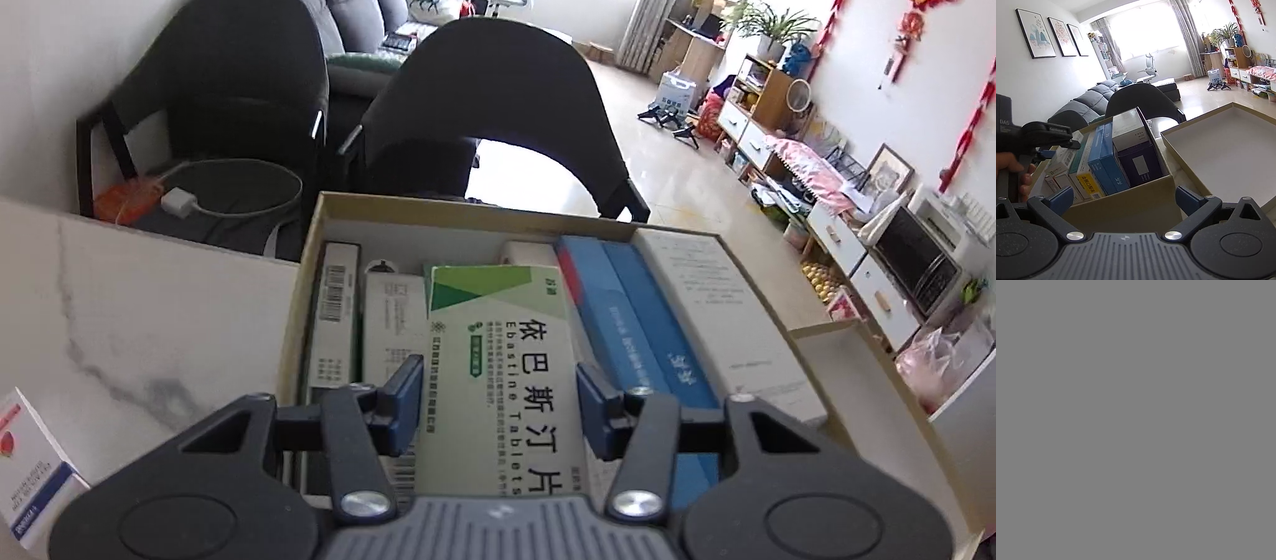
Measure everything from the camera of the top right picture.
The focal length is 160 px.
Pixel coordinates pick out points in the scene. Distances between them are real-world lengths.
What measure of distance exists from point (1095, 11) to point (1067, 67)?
1985mm

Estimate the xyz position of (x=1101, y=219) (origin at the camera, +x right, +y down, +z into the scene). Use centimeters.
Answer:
(-4.0, 9.4, 17.9)

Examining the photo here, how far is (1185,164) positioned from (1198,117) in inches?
7.24

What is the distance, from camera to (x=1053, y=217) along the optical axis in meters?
0.063

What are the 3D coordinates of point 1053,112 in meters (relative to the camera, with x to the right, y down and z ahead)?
(-0.804, -0.282, 1.497)

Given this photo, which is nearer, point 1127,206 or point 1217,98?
point 1127,206

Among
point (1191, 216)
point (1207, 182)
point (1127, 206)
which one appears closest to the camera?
point (1191, 216)

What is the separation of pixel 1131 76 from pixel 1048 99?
3283 mm

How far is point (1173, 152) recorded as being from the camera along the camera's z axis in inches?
14.17

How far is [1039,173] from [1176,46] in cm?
466.9

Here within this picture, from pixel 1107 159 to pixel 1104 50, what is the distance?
4216 mm

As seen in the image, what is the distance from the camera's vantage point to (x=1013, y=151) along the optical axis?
0.170 meters

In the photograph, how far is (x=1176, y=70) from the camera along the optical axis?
4.252 metres

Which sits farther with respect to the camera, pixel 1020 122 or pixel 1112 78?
pixel 1112 78

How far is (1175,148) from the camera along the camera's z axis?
1.307 feet

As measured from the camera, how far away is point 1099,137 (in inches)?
13.80

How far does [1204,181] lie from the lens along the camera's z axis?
0.280 m

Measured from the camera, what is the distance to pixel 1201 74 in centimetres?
409.7

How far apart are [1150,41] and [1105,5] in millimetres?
1615

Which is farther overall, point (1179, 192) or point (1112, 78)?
point (1112, 78)

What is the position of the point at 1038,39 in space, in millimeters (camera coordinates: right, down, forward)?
(-1045, -1135, 1371)

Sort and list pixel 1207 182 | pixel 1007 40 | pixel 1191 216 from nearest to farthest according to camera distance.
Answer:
pixel 1191 216
pixel 1207 182
pixel 1007 40

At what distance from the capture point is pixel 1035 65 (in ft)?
4.272
